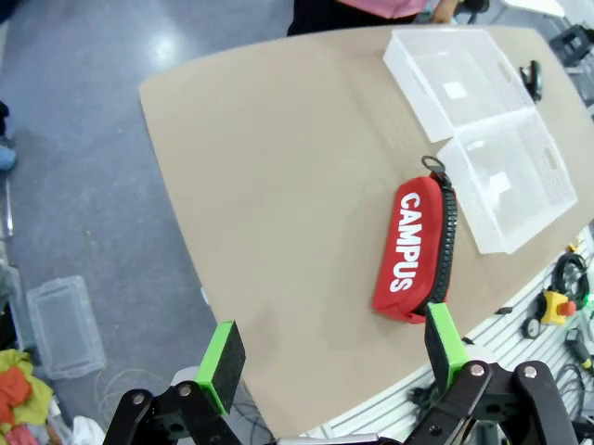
Tell me the distance between the camera and the stapler at (534,78). Write numbers in words.
Six hundred thirty-seven millimetres
What's farther from the viewpoint: the spot at pixel (382,108) or the spot at pixel (432,418)?
The spot at pixel (382,108)
please estimate depth for the spot at pixel (153,33)
Write numbers in words.
One thousand five hundred three millimetres
From where this photo was taken, how far away is the spot at pixel (293,151)? Write numbers in words.
Four hundred ninety-nine millimetres
Looking at this photo, what's the depth of the spot at pixel (140,301)? Write numbers in words.
One thousand two hundred twenty-one millimetres
How far into the scene is the spot at pixel (93,20), counting from the camera? Write numbers in words.
One thousand four hundred fifty-eight millimetres
How far apart, point to point, are the spot at pixel (93,20) and the stapler at (534,78)? Write numbers in words.
Two thousand one hundred sixty-two millimetres
Estimate how far the spot at pixel (153,33) lies from the spot at pixel (382,108) in the physical scene. Write numbers in words.
One thousand five hundred eighty-one millimetres
